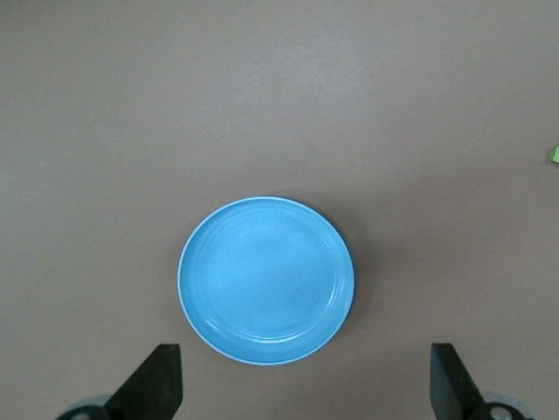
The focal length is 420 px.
How far must the fingertips go to be at the blue plate located at <266, 280>? Round it. Don't use digits. thirty-four centimetres
